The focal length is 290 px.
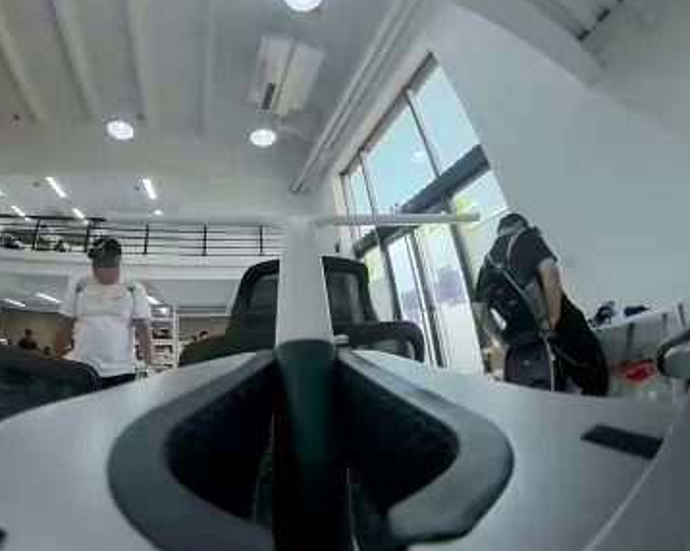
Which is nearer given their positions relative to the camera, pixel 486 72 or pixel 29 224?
pixel 486 72

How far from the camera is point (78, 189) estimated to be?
4.178m

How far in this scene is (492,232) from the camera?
126.20 inches

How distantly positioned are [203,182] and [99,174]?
85.89 inches

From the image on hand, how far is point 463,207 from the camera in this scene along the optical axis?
3.529 metres

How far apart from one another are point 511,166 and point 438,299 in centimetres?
212.7

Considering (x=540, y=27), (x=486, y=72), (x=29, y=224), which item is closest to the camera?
(x=540, y=27)

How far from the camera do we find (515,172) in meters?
2.440

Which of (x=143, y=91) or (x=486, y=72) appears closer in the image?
(x=486, y=72)

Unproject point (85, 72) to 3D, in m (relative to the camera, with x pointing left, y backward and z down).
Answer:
(4.459, -2.979, -3.330)

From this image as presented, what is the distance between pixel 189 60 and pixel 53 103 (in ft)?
9.825

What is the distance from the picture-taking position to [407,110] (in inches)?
158.45

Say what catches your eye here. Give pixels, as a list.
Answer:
- squeegee (299,282)

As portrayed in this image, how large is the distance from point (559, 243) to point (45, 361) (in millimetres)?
2951

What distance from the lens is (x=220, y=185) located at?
557.6 centimetres

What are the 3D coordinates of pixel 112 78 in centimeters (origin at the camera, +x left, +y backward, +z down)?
(411.7, -335.7, -337.1)

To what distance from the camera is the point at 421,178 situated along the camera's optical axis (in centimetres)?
399.4

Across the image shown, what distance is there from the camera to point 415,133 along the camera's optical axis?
3.965m
